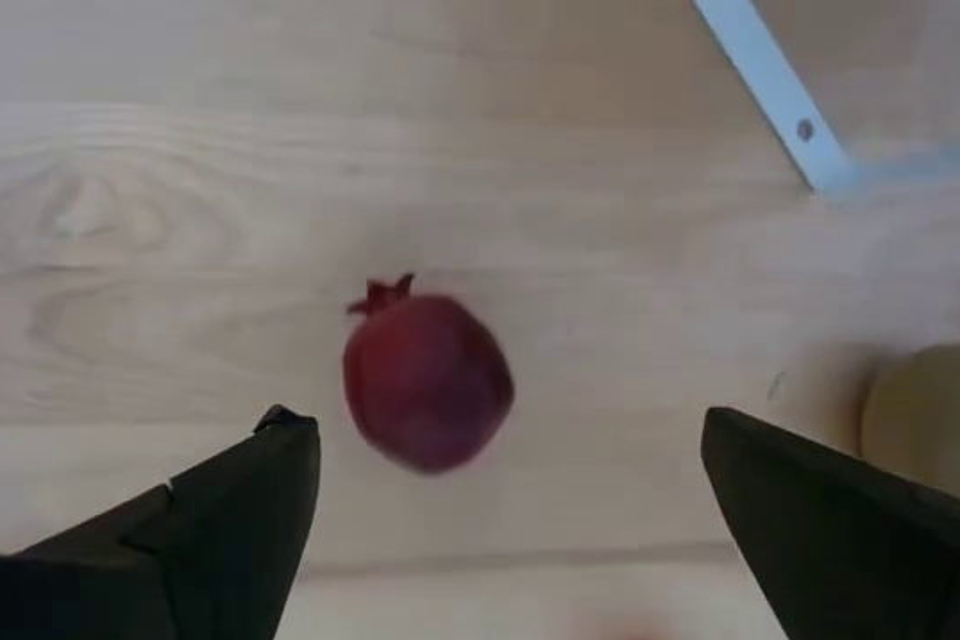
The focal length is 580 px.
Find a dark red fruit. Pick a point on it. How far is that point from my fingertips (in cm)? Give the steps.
Where the fingertips would meet: pixel (510, 428), depth ≈ 11.0 cm
Dark red fruit: pixel (428, 381), depth ≈ 14.6 cm
Forward = object depth - fingertip depth = 14.6 - 11.0 = 3.6 cm
Right of the fingertips ≈ -1.7 cm
Down from the fingertips ≈ -0.5 cm
Straight-line distance = √(forward² + right² + down²) = √(3.6² + (-1.7)² + (-0.5)²) = 4.0 cm
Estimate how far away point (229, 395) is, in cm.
17.8
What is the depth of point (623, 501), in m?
0.20
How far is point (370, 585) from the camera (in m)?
0.19
